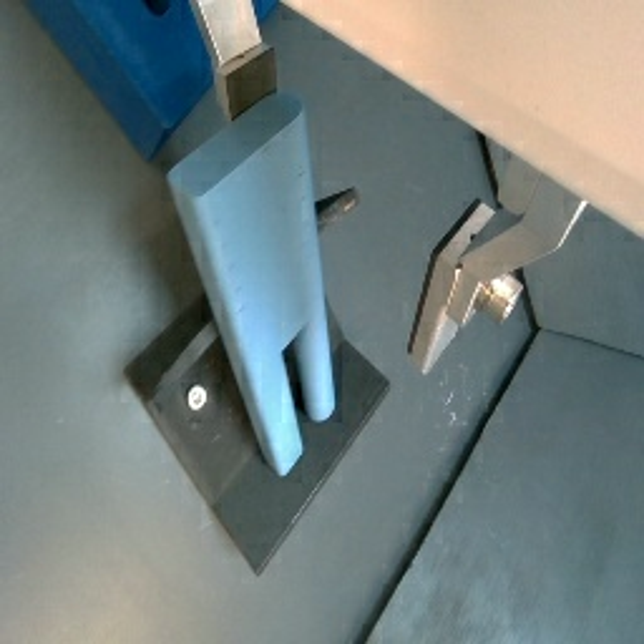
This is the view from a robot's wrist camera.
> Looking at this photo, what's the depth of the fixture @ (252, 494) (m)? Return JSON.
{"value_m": 0.229}
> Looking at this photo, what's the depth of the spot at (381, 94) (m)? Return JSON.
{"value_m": 0.297}
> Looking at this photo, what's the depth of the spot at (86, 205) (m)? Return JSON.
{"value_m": 0.195}
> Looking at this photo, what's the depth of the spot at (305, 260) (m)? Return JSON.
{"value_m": 0.169}
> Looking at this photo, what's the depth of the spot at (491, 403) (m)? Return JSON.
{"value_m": 0.382}
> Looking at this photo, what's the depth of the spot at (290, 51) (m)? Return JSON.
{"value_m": 0.255}
